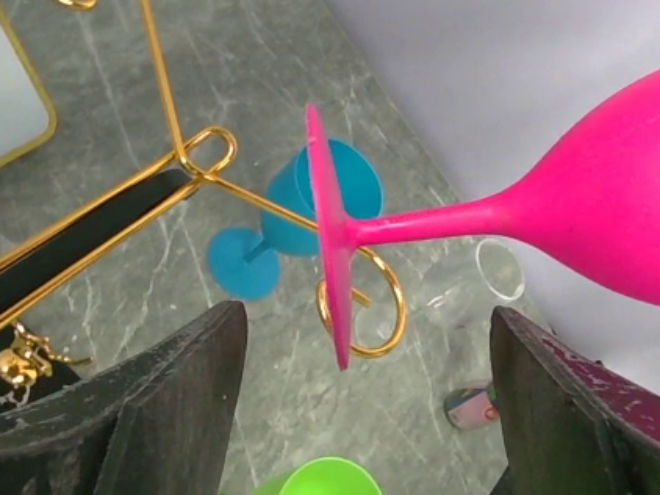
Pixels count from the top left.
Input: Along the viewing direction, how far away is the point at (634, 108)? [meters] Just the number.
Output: 0.159
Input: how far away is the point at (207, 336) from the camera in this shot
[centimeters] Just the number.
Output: 12.0
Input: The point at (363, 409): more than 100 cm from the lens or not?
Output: nope
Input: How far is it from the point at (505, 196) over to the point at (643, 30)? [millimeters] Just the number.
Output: 598
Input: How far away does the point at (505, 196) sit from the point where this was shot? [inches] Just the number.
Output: 6.9
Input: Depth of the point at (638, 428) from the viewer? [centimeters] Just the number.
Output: 7.5
